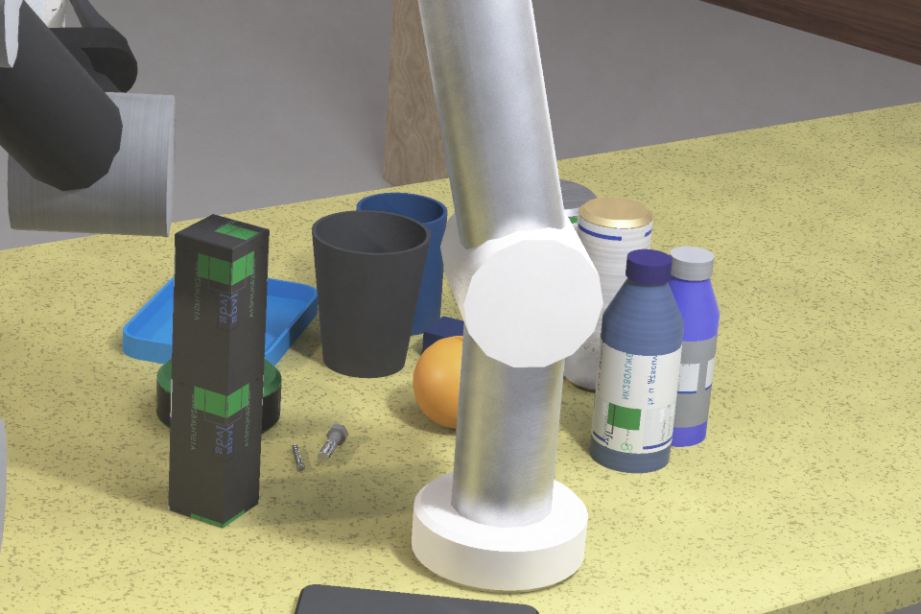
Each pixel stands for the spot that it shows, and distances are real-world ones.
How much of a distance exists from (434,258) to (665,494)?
11.74 inches

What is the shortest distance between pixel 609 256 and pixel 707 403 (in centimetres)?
12.4

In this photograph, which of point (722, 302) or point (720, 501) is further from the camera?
point (722, 302)

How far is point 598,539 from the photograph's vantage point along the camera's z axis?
1660mm

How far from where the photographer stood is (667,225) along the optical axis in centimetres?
218.0

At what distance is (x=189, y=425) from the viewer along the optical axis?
5.333 ft

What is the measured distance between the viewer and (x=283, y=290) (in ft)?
6.481

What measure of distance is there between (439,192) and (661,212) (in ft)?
0.622

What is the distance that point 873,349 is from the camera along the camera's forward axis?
196.9 cm

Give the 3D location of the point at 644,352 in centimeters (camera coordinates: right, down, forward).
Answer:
(12.1, 3.0, 171.5)

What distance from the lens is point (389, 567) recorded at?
1.608 meters

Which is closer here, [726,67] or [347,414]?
[347,414]

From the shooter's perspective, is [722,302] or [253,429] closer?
[253,429]

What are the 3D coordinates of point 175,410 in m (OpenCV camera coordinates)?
(-0.179, 0.065, 1.627)

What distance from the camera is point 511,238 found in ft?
4.951

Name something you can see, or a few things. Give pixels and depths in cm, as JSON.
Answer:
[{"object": "bottle", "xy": [638, 369], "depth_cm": 172.0}, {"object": "bolt", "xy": [333, 441], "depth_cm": 174.2}]

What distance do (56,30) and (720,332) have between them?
1.919 feet

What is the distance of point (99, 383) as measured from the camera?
1824mm
